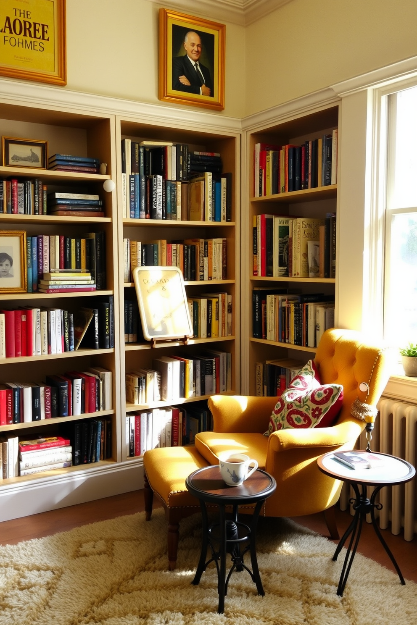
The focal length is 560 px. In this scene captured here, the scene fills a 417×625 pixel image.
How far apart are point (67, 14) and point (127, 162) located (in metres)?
0.81

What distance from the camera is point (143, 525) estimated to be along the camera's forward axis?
2.82m

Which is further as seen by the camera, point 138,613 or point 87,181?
point 87,181

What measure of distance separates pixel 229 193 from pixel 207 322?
33.4 inches

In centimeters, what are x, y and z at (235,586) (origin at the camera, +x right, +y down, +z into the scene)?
(11, 114, 231)

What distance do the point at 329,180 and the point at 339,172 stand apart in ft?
0.38

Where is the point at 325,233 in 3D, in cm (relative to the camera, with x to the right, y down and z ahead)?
(66, -44, 311)

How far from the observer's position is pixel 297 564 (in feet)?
8.09

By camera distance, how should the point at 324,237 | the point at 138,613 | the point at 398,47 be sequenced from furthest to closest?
1. the point at 324,237
2. the point at 398,47
3. the point at 138,613

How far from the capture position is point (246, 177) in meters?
3.60

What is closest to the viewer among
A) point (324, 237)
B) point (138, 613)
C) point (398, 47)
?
point (138, 613)

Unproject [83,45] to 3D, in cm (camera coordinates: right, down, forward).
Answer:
(-68, -144, 302)

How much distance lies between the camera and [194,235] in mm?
3893

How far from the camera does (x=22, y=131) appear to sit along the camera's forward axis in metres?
3.17

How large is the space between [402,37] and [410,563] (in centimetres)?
240

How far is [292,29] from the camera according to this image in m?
3.26

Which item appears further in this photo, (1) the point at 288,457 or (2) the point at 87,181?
(2) the point at 87,181

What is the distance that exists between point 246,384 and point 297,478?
4.36 feet

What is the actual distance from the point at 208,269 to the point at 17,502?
1.78 metres

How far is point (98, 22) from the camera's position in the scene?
3.06 m

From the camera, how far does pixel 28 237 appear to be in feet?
9.75

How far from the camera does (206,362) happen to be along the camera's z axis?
11.8 feet

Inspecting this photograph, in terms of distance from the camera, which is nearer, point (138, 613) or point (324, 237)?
point (138, 613)
